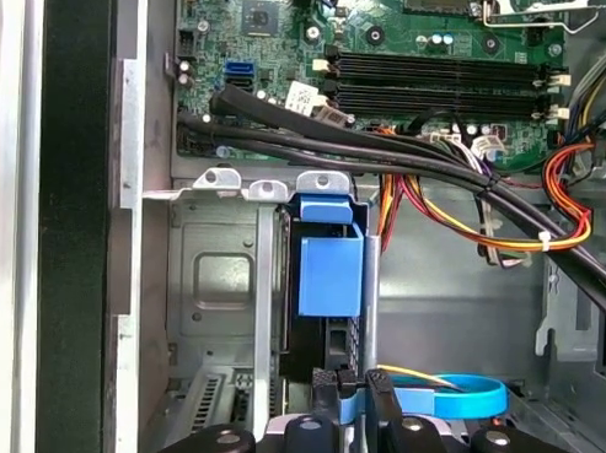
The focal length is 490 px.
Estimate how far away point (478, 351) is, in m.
0.33
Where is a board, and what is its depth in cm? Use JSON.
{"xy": [242, 17], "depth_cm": 29.3}
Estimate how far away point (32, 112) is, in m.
0.30
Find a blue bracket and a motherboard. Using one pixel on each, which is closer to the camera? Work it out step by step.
Blue bracket: at (332, 260), depth ≈ 16.0 cm
Motherboard: at (336, 7), depth ≈ 29.9 cm
Compare the depths: 16.0 < 29.9
Answer: blue bracket
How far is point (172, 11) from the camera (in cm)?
28.4
